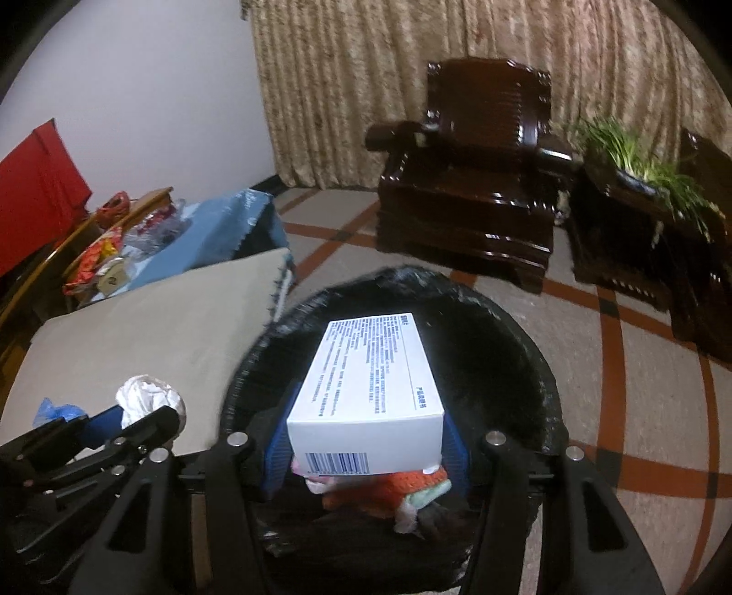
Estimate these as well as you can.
How far into the scene is the spot at (x=395, y=104), counting from the camera? Write numbers in words.
one thousand five hundred forty-three millimetres

Is the spot at (x=430, y=128) farther from the camera than the white printed box?
yes

